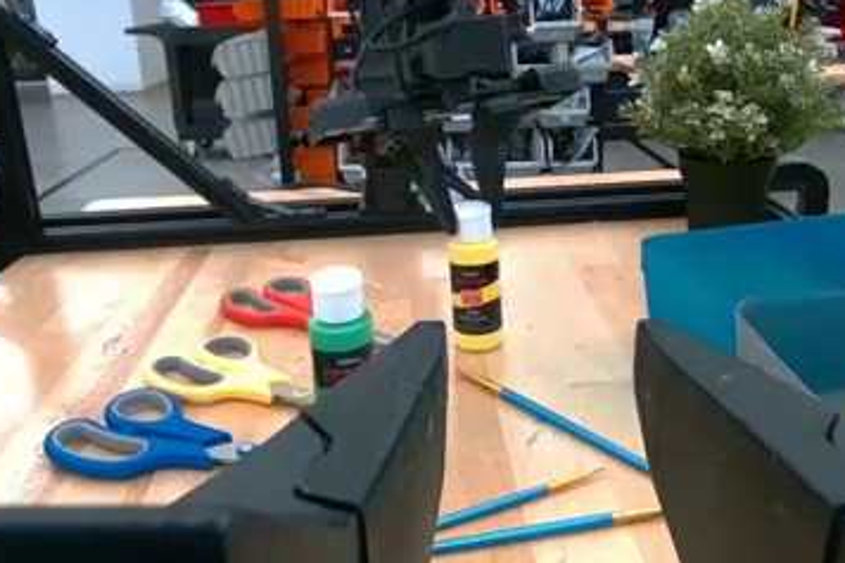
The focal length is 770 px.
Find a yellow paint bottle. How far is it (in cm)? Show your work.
Pixel: (478, 295)
Opposite edges: (472, 202), (479, 349)
Size in the image = √((479 − 472)² + (349 − 202)²) = 147 px
Physical size ≈ 10.1 cm
Distance = focal length × physical size / size in the image = 770 × 10.1 / 147 = 52.9 cm
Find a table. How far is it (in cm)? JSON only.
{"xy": [521, 352], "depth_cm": 52.3}
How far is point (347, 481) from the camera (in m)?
0.062
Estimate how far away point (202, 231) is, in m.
0.747
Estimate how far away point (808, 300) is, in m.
0.401
